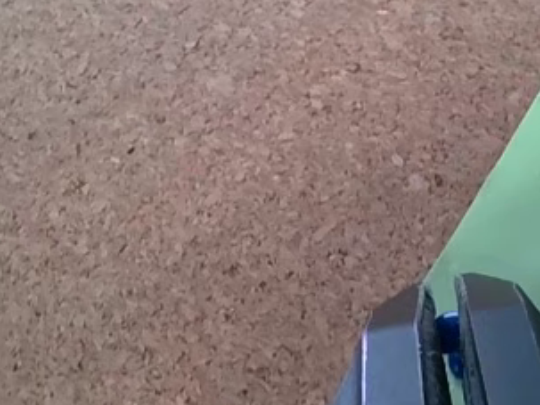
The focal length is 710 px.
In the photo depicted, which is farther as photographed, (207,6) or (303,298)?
(207,6)

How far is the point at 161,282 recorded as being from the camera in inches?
5.56

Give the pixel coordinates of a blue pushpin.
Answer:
(446, 341)

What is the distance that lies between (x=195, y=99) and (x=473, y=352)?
0.107m

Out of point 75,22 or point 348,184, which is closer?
point 348,184

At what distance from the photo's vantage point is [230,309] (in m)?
0.134

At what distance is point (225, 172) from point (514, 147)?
6.0 cm

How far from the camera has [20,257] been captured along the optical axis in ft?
0.505

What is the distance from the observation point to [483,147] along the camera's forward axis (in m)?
0.141

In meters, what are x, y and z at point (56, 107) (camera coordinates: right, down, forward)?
(-0.050, -0.022, 0.178)

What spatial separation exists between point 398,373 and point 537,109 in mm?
83

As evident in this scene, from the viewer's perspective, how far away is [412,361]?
3.10 inches

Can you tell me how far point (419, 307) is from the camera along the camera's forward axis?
9.5 cm

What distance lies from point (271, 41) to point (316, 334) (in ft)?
0.255

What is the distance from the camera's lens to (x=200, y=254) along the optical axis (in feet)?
0.469

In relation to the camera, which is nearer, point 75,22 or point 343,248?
point 343,248

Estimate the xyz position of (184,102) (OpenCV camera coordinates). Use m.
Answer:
(-0.019, -0.022, 0.168)

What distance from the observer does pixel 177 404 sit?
126 millimetres
